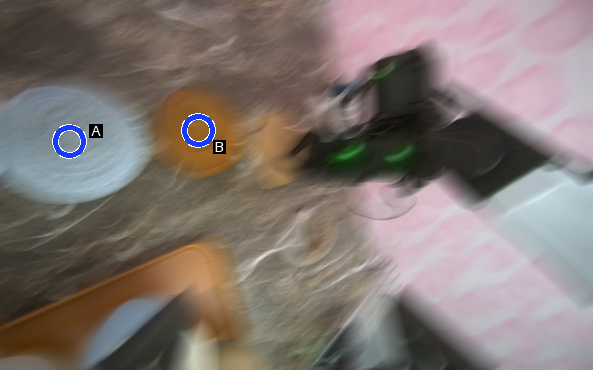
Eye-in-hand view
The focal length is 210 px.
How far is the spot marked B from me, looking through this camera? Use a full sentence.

The range from the camera to the spot marked B is 27.9 centimeters.

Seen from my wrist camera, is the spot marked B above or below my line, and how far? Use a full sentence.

In the gripper's frame, the spot marked B sits relative to its pointing line, up or down, at 2.3 centimeters up.

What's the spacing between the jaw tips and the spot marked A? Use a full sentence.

The gap from the gripper tips to the spot marked A is around 25.0 centimeters.

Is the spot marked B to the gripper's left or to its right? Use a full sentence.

In the photo, the spot marked B is found to the left of the gripper.

